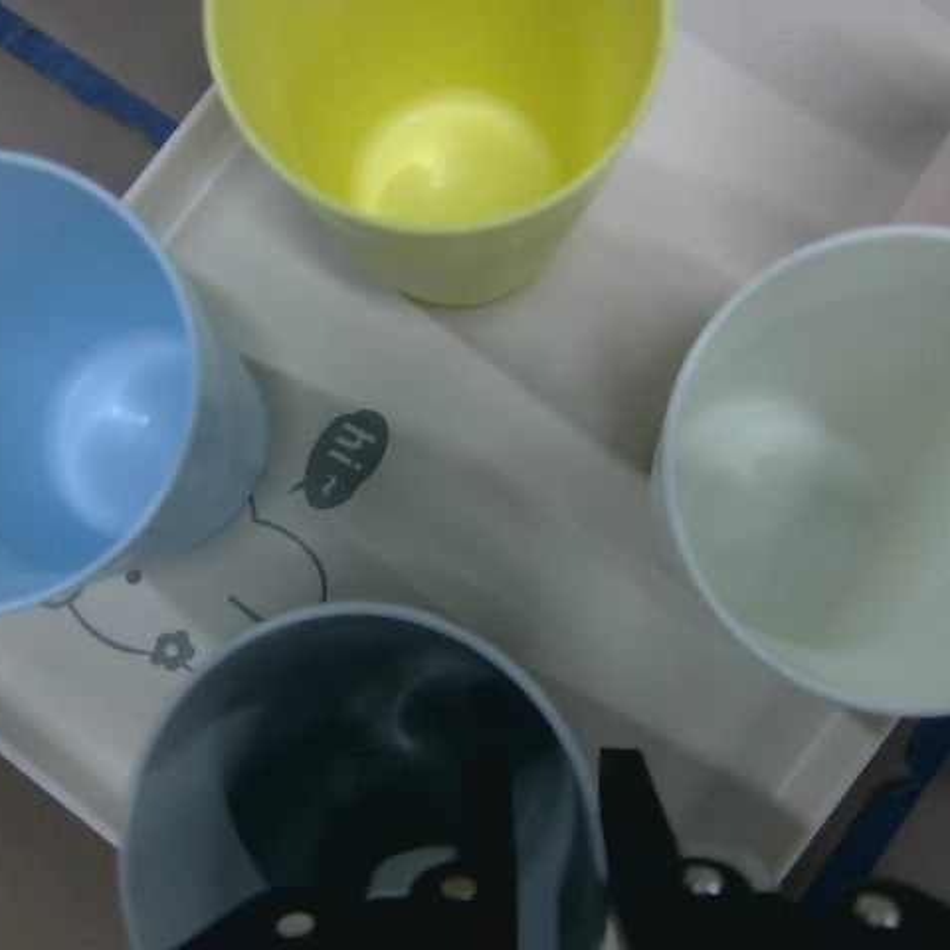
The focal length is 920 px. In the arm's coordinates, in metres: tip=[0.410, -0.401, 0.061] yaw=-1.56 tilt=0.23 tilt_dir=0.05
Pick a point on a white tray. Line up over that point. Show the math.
White tray: at (800, 113)
Where the gripper would land: (553, 807)
Offset right in the picture: about 0.070 m
Offset up in the picture: about 0.154 m
Picture right, in the arm's axes = (cos(yaw), sin(yaw)) = (cos(-1.56), sin(-1.56)) = (0.011, -1.000)
Picture up, in the arm's axes = (-sin(yaw), cos(yaw)) = (1.000, 0.011)
Move = offset right * picture right + offset up * picture up = 0.070 * (0.011, -1.000) + 0.154 * (1.000, 0.011) = (0.155, -0.068) m
Target = tip + move = (0.410, -0.401) + (0.155, -0.068) = (0.565, -0.469) m
Length of the move = sqrt(0.155^2 + (-0.068)^2) = 0.169 m
Lined up before moving (within 0.02 m)? 0.169 >= 0.02, so no
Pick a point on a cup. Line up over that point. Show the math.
Cup: at (448, 133)
Where the gripper would land: (553, 807)
Offset right in the picture: about -0.018 m
Offset up in the picture: about 0.149 m
Picture right, in the arm's axes = (cos(yaw), sin(yaw)) = (cos(-1.56), sin(-1.56)) = (0.011, -1.000)
Picture up, in the arm's axes = (-sin(yaw), cos(yaw)) = (1.000, 0.011)
Move = offset right * picture right + offset up * picture up = -0.018 * (0.011, -1.000) + 0.149 * (1.000, 0.011) = (0.149, 0.020) m
Target = tip + move = (0.410, -0.401) + (0.149, 0.020) = (0.559, -0.381) m
Length of the move = sqrt(0.149^2 + 0.020^2) = 0.150 m
Lined up before moving (within 0.02 m)? 0.150 >= 0.02, so no
